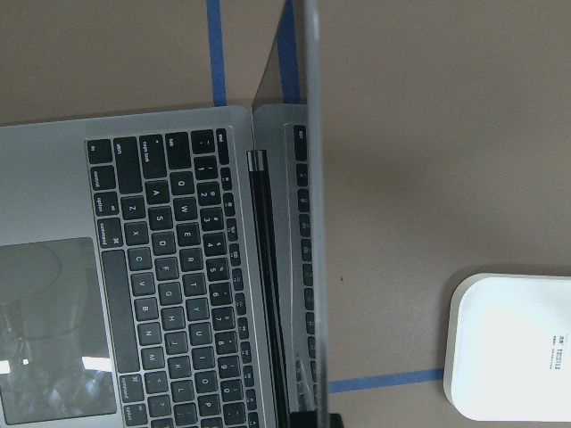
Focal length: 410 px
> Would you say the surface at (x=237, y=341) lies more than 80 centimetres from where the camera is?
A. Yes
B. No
B. No
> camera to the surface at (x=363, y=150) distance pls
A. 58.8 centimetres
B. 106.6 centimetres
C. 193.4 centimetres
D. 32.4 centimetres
D. 32.4 centimetres
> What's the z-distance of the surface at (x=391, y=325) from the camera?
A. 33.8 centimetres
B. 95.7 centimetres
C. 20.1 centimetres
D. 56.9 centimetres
A. 33.8 centimetres
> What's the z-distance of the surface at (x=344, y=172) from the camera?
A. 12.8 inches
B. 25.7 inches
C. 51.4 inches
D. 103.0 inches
A. 12.8 inches
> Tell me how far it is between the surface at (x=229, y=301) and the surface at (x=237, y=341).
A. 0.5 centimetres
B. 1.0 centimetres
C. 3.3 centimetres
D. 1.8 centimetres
C. 3.3 centimetres
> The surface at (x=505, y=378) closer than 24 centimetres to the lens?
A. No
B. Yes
A. No
